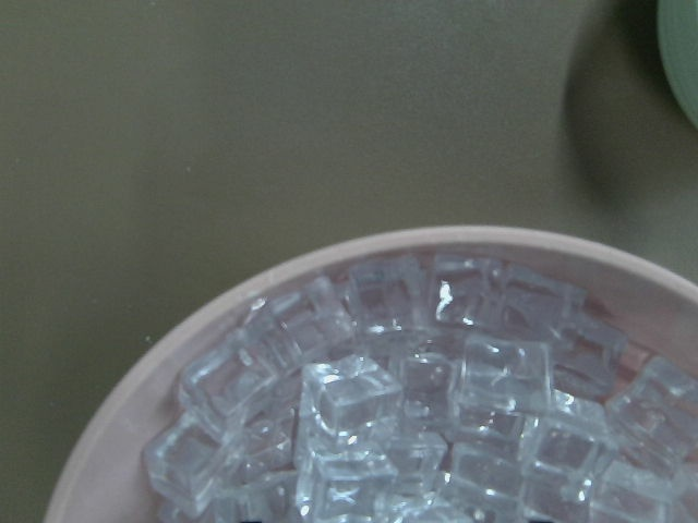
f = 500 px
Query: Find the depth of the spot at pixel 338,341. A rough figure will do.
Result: 15cm
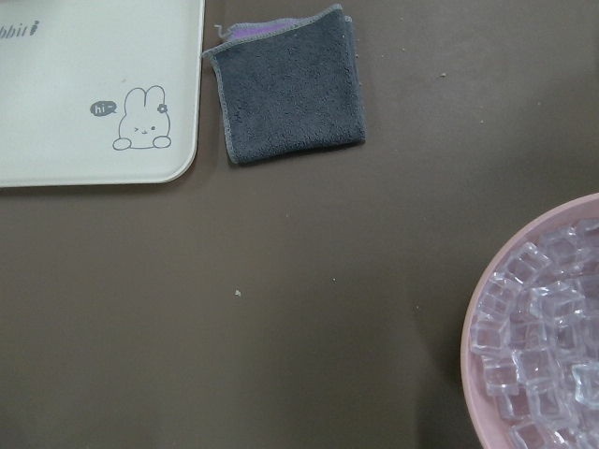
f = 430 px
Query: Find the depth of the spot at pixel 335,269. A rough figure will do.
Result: 36cm
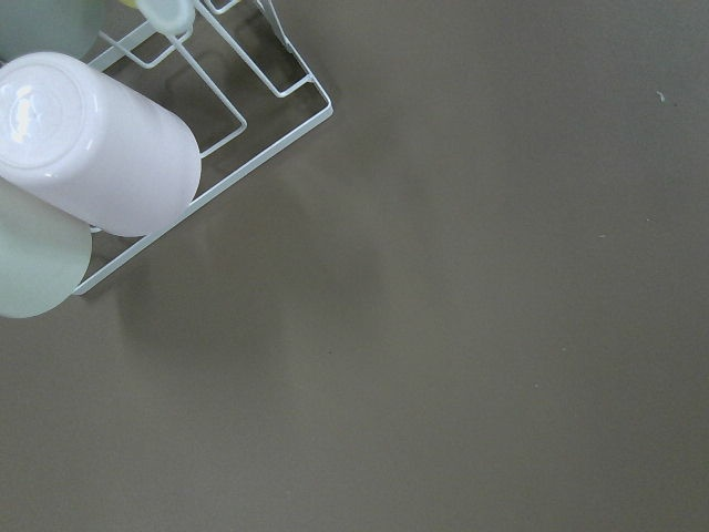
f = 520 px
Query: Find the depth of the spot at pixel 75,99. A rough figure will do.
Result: 21cm
